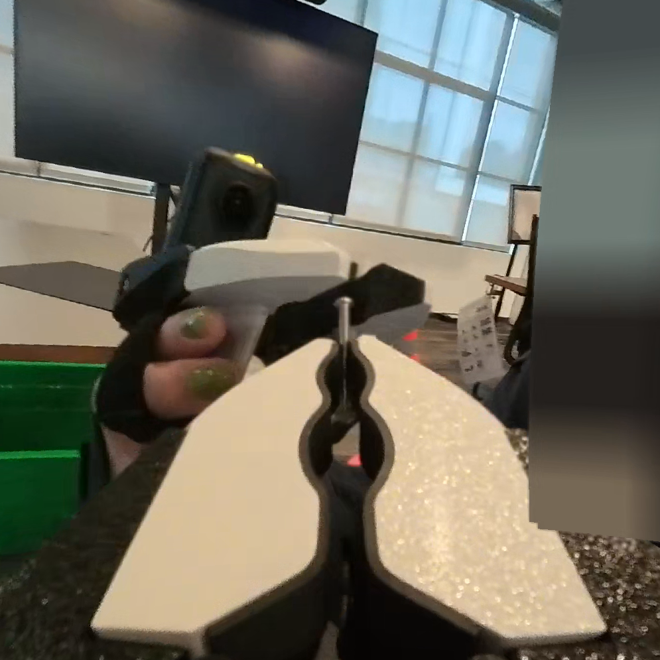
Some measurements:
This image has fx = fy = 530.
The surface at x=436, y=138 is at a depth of five hundred seven centimetres.
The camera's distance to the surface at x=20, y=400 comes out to sixty centimetres.
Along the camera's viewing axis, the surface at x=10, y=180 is three hundred fifty-eight centimetres out.
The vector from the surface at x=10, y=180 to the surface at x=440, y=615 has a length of four hundred eighteen centimetres.
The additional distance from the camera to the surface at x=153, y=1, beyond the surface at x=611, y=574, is two hundred forty-four centimetres.
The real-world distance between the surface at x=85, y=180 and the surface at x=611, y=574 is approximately four hundred twenty-four centimetres.
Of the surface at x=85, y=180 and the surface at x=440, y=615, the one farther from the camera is the surface at x=85, y=180.
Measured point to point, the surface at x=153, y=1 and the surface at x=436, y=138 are three hundred thirteen centimetres apart.
